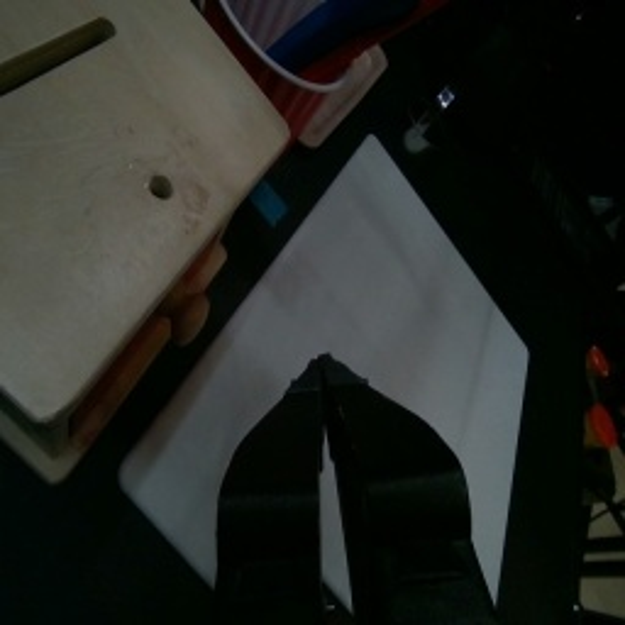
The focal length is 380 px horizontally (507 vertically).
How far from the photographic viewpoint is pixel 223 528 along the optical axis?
0.070m

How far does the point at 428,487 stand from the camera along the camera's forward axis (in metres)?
0.071

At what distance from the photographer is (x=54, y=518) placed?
189 mm

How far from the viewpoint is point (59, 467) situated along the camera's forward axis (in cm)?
18.6

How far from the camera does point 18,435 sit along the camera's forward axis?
0.183m

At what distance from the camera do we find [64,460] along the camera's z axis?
0.617ft

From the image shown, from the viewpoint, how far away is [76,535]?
0.192 metres
